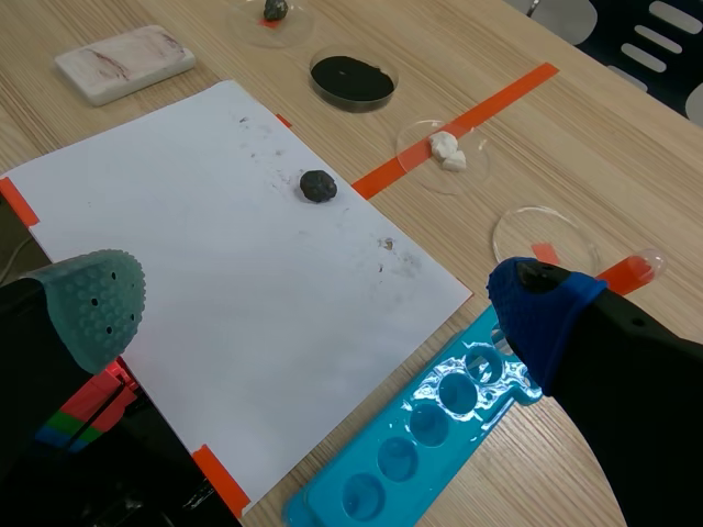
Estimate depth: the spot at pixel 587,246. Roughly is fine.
About 15in
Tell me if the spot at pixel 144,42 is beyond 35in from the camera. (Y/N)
N
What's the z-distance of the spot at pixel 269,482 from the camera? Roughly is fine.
About 10in
